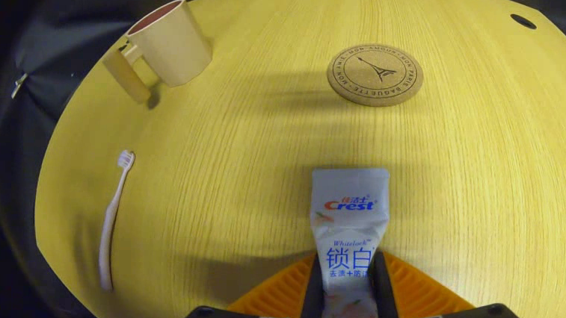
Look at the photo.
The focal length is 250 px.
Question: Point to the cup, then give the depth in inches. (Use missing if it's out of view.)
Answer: (167, 40), 8.1 inches

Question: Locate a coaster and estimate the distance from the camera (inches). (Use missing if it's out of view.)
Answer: (375, 75), 8.1 inches

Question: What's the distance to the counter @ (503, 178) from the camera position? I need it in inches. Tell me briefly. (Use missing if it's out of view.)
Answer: 5.2 inches or so.

